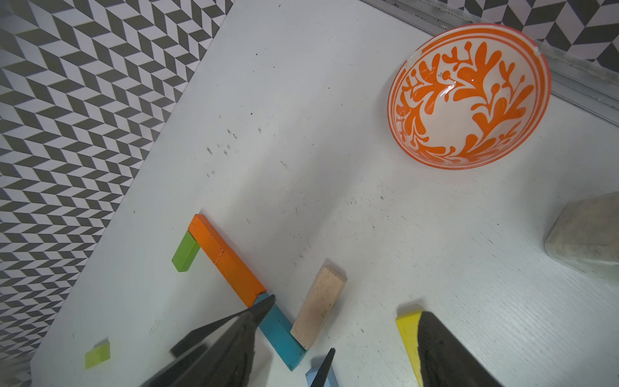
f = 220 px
- what depth is the teal block at [278, 328] at
- approx. 26.4cm
- what depth is the orange block at [224, 259] at
- approx. 31.4cm
- what depth is pixel [542, 190] at
- approx. 18.8cm
- what depth is the green block at [185, 251] at
- approx. 35.1cm
- what depth is pixel [546, 150] at
- approx. 19.0cm
- what depth is pixel [363, 322] at
- approx. 23.3cm
- How far back from the lens is pixel [514, 152]?
- approx. 20.0cm
- camera distance: pixel [457, 184] less than pixel [423, 349]?
- no
